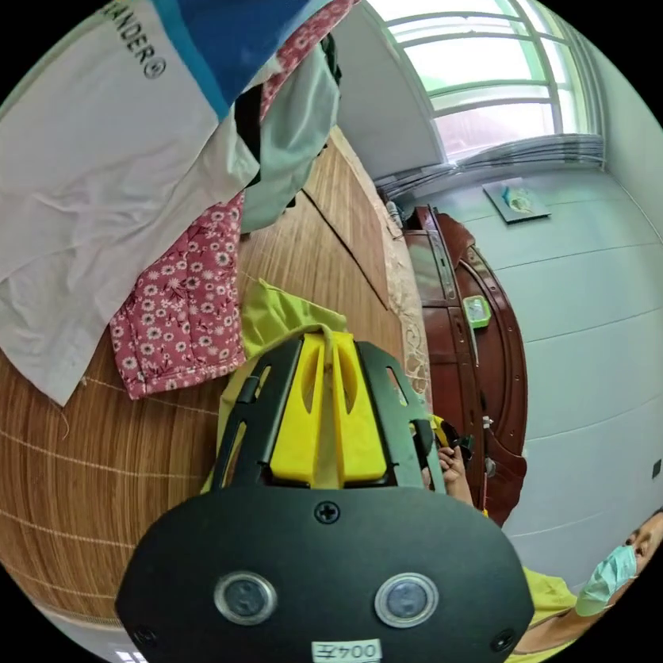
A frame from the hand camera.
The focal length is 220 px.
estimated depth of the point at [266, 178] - 292 mm
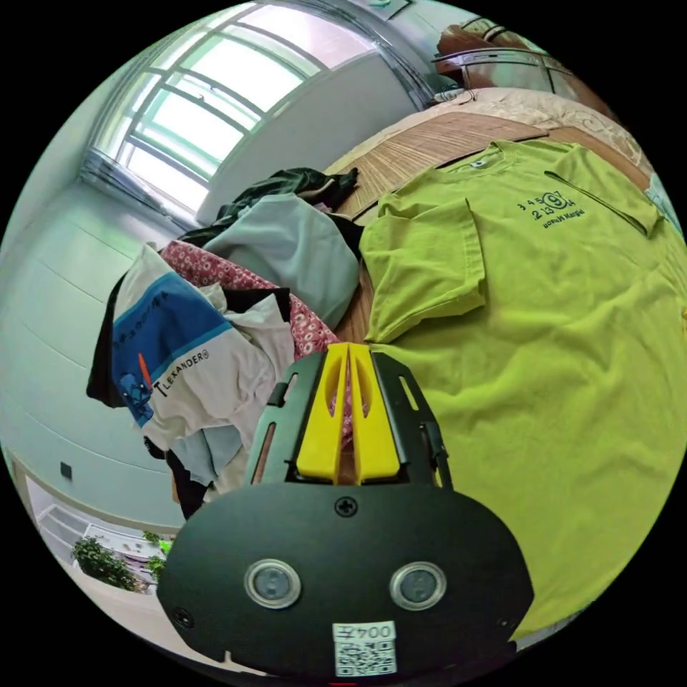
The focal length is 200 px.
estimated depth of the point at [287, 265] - 392 mm
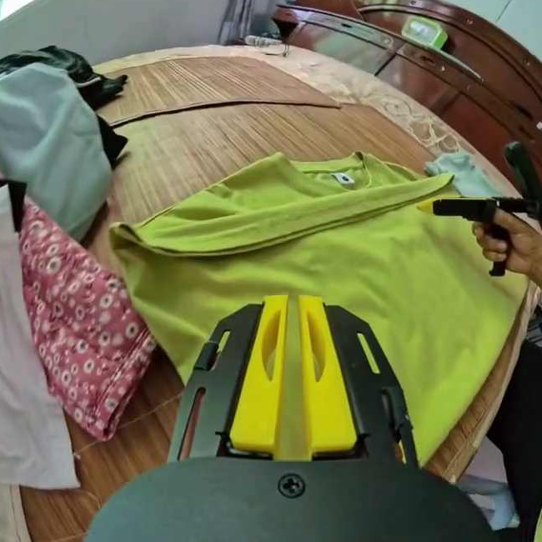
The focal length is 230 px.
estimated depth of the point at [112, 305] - 196 mm
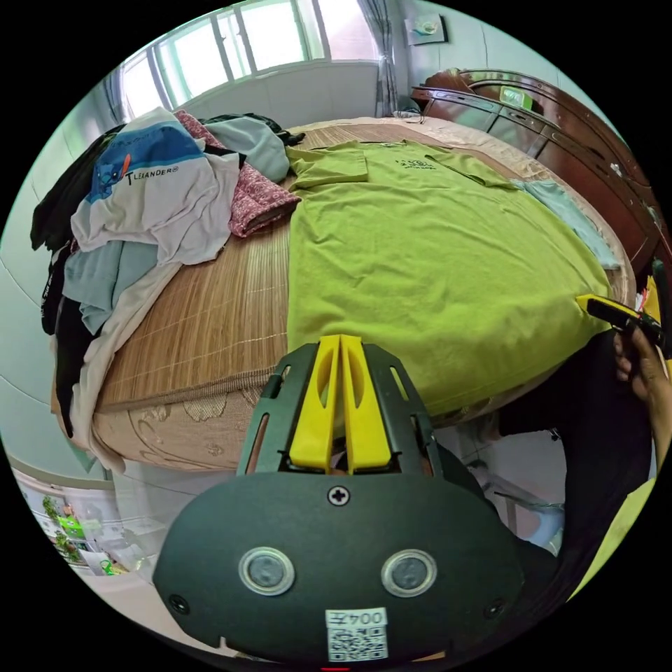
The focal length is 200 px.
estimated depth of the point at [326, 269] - 272 mm
